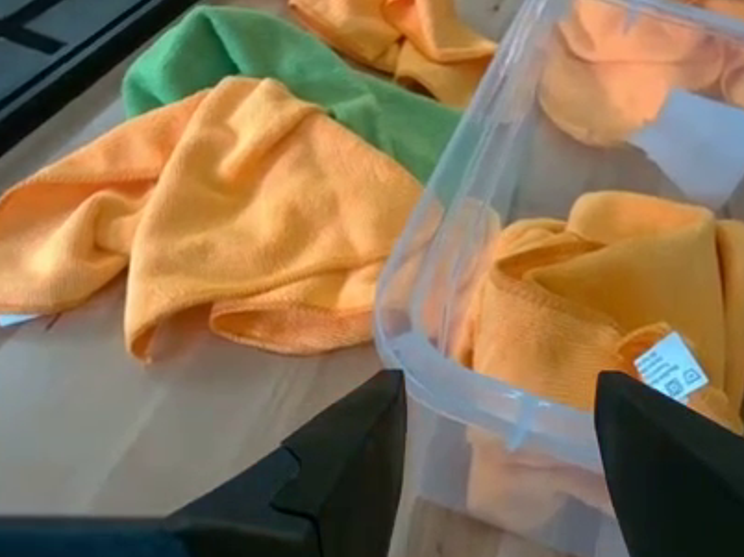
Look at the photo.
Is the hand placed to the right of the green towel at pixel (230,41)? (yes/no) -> yes
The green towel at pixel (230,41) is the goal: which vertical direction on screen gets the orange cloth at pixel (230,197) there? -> up
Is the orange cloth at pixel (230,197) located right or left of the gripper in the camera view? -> left
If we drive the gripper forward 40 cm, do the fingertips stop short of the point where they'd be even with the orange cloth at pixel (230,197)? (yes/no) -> no
